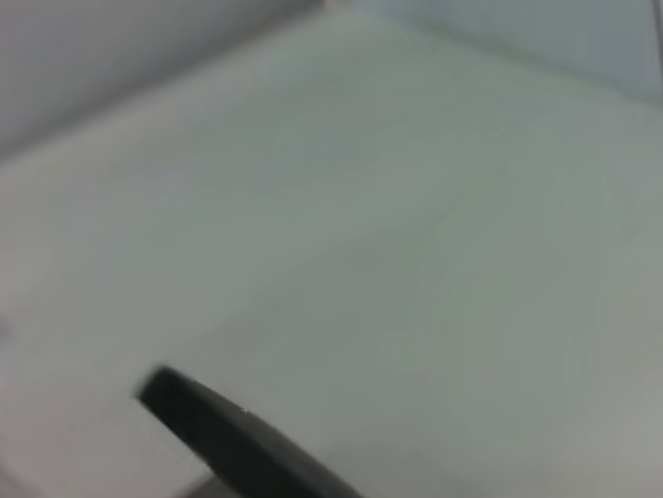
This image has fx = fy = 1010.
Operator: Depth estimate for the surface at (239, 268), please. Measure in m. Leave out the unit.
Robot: 0.594
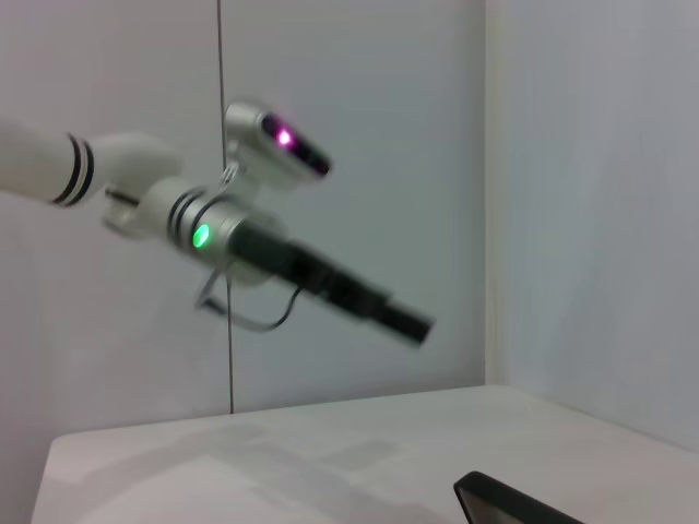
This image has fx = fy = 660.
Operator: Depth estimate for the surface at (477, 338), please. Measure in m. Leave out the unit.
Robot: 0.897
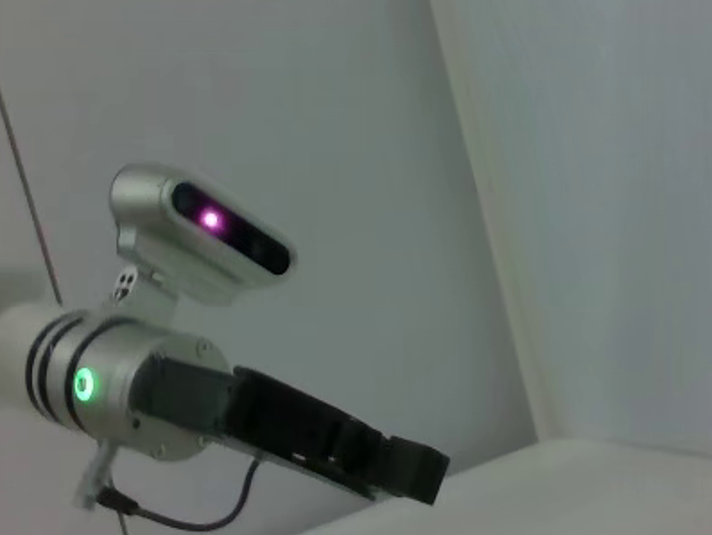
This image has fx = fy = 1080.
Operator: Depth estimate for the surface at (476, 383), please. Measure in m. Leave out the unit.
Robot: 0.897
